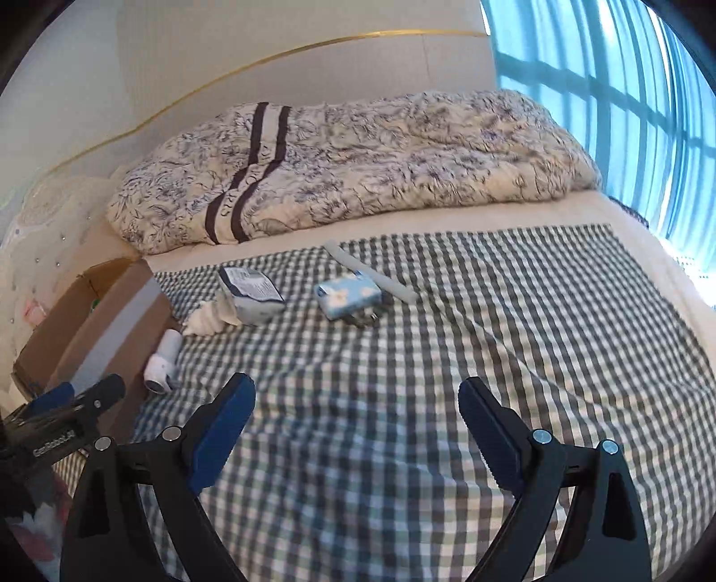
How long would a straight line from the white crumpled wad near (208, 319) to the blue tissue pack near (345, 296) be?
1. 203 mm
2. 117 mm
1
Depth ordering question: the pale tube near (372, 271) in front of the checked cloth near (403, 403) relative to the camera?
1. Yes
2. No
2
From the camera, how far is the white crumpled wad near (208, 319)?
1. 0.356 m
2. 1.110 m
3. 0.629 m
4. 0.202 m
1
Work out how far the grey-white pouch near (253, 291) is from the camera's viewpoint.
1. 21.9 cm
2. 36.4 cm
2
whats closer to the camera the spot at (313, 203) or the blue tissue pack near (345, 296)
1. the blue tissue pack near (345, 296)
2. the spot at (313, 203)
1
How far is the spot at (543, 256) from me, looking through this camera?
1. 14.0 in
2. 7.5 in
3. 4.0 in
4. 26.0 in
1
